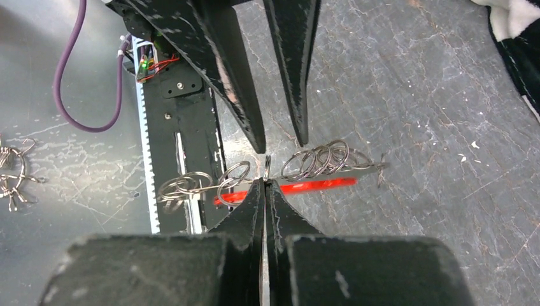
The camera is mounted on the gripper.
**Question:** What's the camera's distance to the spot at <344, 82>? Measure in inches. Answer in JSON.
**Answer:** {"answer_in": 16.3}

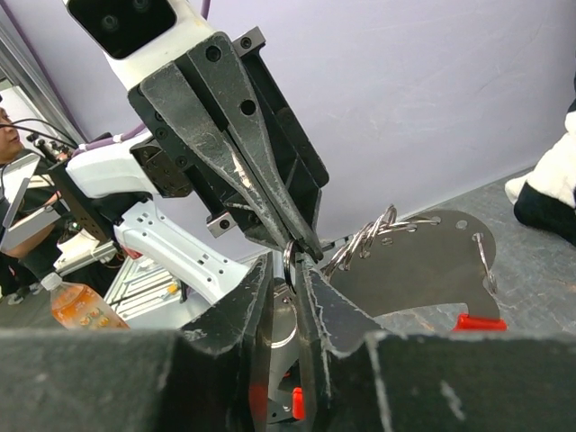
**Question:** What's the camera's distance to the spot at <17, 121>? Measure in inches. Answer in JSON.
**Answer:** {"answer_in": 27.0}

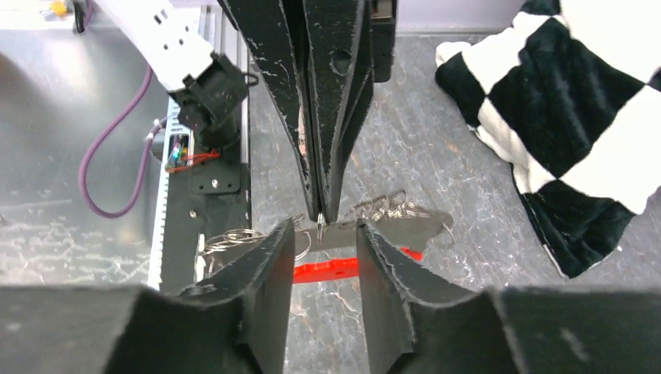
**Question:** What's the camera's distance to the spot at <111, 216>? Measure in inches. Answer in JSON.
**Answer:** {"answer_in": 17.7}

